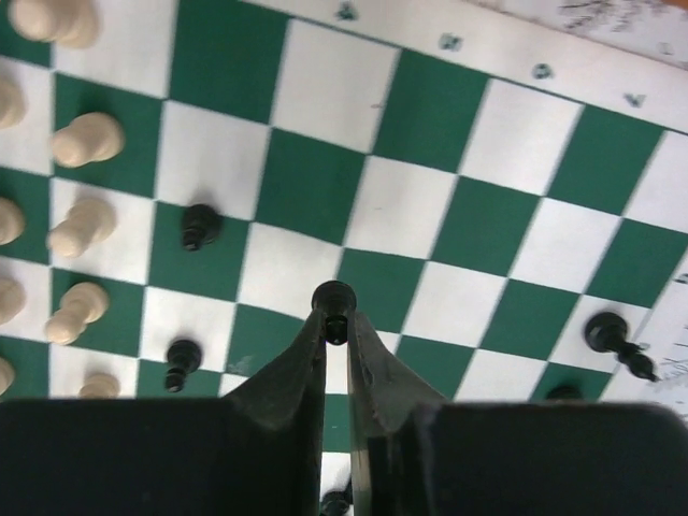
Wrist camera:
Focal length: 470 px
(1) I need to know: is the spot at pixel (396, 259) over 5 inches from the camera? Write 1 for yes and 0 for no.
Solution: 1
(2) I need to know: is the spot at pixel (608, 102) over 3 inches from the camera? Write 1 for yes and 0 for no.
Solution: 1
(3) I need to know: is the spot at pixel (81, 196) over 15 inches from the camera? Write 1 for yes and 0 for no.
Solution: 0
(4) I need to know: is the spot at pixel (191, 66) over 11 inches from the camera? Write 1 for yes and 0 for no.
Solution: 0
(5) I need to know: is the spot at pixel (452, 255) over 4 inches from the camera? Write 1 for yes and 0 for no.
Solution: 1
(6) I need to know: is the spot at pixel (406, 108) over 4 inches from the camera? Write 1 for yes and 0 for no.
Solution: 1
